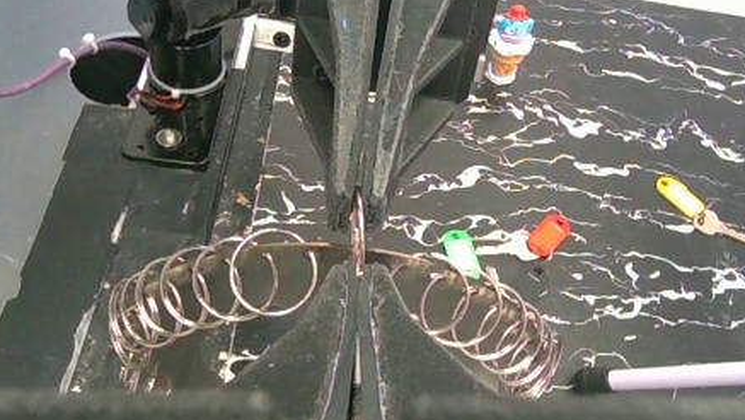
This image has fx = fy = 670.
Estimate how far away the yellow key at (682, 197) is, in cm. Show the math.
Physical span ≈ 4.5 cm
Endpoints: (660, 178), (699, 213)
Span in pixels = √((699 − 660)² + (213 − 178)²) = 52 px
Distance from the camera = focal length × physical span / span in pixels = 670 × 4.5 / 52 = 58.0 cm
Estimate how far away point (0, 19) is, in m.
0.615
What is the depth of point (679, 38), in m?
0.761
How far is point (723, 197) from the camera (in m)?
0.610
